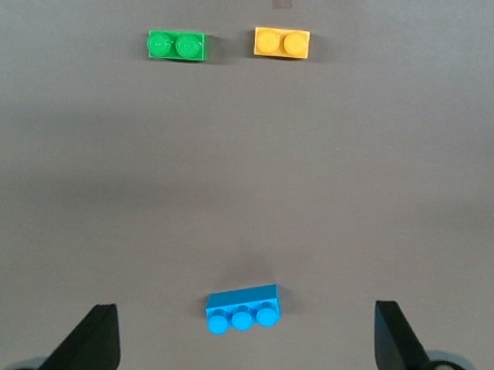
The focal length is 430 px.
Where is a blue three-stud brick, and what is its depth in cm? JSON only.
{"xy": [241, 309], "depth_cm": 56.9}
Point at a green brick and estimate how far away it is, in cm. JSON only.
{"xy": [176, 45], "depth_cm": 48.4}
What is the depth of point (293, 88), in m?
0.543
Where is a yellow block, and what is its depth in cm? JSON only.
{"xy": [282, 43], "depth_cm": 49.5}
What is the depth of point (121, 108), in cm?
54.4
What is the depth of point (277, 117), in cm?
55.0
